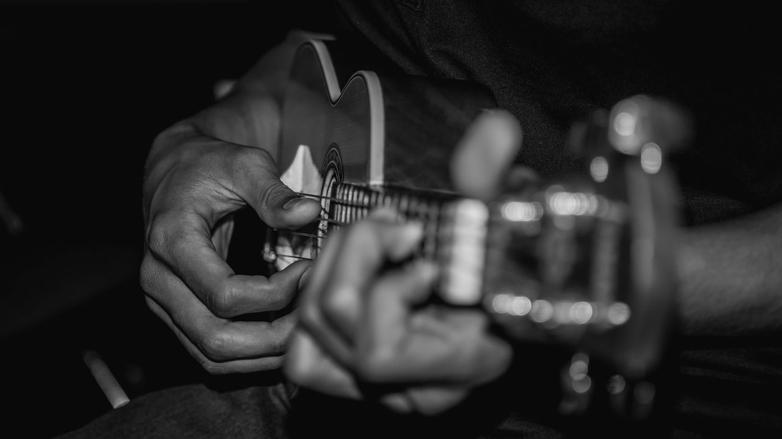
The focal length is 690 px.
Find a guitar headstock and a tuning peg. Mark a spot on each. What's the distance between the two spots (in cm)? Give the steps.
Guitar headstock: pixel (594, 259), depth ~ 27.0 cm
Tuning peg: pixel (647, 125), depth ~ 26.4 cm
Gap in the image plane ~ 5.5 cm
Depth gap = 27.0 - 26.4 = 0.6 cm
Straight-line distance = sqrt(gap in the image plane**2 + depth gap**2) = sqrt(5.5**2 + 0.6**2) = 5.5 cm
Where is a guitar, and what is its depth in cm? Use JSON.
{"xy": [514, 237], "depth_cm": 28.2}
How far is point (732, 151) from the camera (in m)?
0.394
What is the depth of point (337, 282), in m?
0.267
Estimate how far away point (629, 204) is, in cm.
26.2
